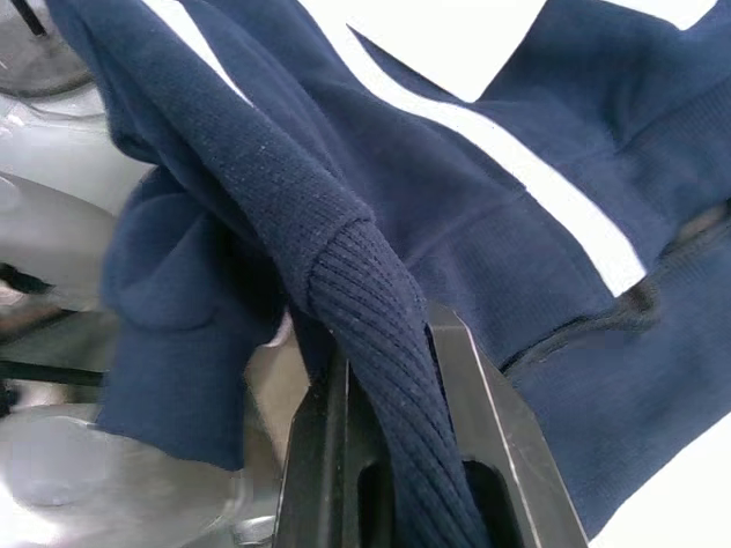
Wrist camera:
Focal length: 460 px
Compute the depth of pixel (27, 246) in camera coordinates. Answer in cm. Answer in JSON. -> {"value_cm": 39.5}
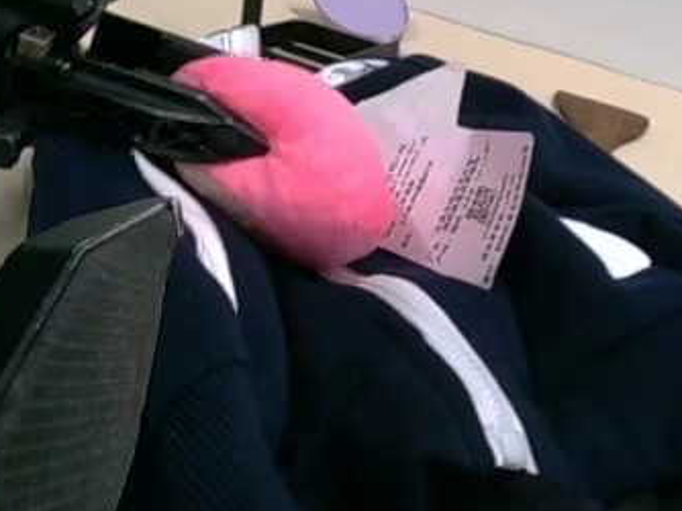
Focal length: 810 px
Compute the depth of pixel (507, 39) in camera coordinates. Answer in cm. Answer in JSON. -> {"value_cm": 67.1}
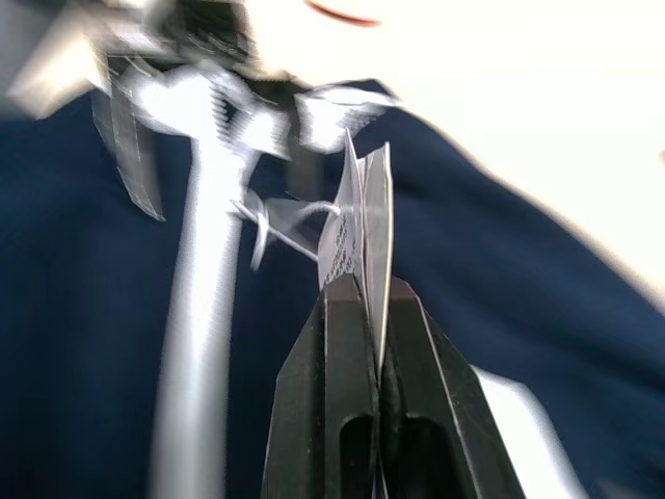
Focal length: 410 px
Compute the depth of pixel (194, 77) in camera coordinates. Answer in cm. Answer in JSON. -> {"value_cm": 20.7}
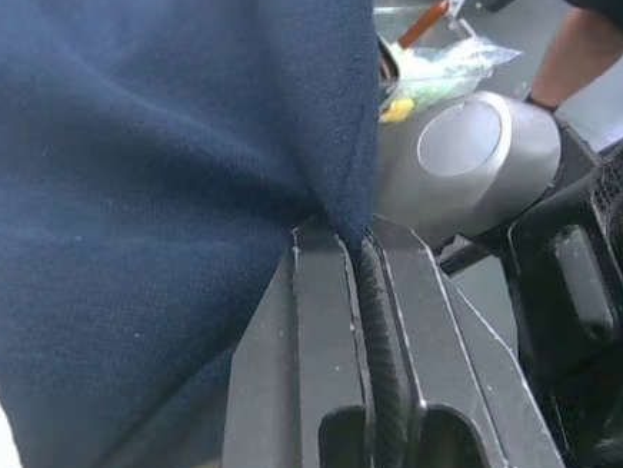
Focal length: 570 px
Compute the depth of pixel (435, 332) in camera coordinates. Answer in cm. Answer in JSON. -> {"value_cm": 6.9}
